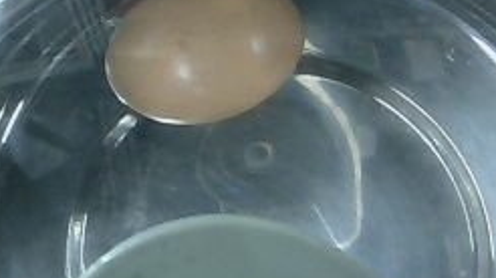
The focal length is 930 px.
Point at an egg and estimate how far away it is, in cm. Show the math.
Pixel: (202, 47)
Opposite edges: (107, 48), (305, 48)
Apparent size = 305 - 107 = 198 px
Physical size ~ 5.7 cm
Distance from the camera = focal length * physical size / apparent size = 930 * 5.7 / 198 = 26.8 cm
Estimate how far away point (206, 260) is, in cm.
16.2
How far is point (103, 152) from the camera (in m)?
0.293
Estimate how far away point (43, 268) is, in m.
0.287
